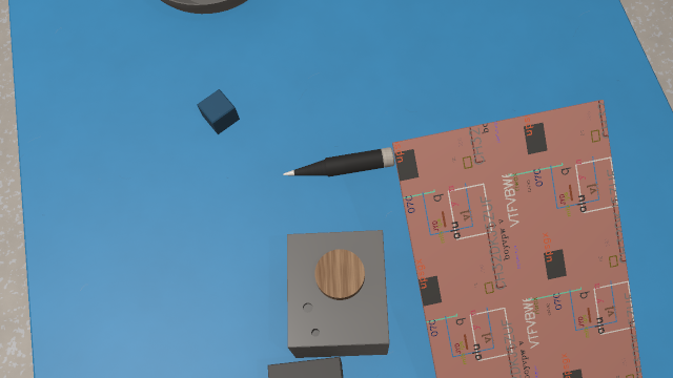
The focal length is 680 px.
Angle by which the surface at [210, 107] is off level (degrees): 0°
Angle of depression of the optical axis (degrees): 69°
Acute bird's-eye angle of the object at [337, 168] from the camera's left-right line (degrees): 9°
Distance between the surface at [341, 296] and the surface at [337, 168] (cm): 12.5 cm
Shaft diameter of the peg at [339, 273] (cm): 3.4 cm
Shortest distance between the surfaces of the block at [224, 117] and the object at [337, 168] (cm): 6.7 cm
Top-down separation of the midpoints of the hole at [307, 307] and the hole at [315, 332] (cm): 1.8 cm
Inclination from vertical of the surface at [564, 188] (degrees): 60°
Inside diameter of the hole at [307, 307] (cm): 0.7 cm
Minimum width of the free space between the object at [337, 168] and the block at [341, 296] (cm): 6.3 cm
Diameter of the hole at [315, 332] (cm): 0.5 cm
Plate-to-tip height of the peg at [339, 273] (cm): 0.8 cm
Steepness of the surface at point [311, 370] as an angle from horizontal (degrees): 0°
